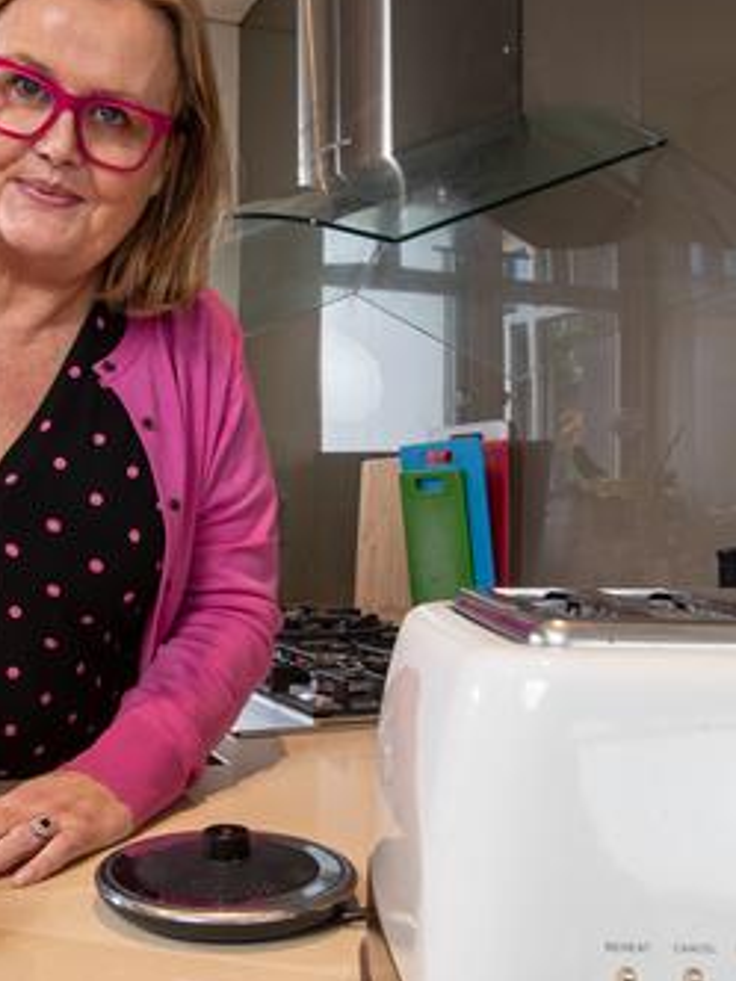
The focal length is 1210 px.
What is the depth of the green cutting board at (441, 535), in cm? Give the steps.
Edge pixels: (430, 467), (442, 601)
Real size: about 21.2 cm
Size in the image = sqrt((442 - 430)^2 + (601 - 467)^2) = 135 px
Depth = focal length * real size / size in the image = 1210 * 21.2 / 135 = 190.0 cm
